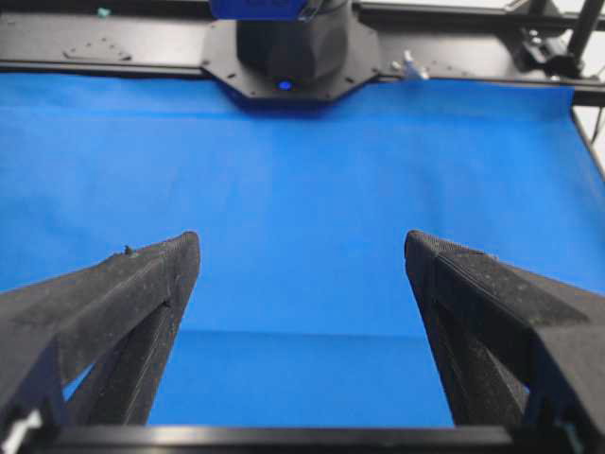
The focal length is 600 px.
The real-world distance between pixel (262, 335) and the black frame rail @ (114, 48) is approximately 435 mm.
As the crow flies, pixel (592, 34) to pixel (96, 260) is 625 mm.
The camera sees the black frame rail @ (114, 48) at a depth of 719 mm.
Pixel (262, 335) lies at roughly 462 mm from the camera.
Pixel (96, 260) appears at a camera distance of 504 mm.
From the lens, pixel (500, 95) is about 648 mm away.
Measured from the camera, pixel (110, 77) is 665 mm away.
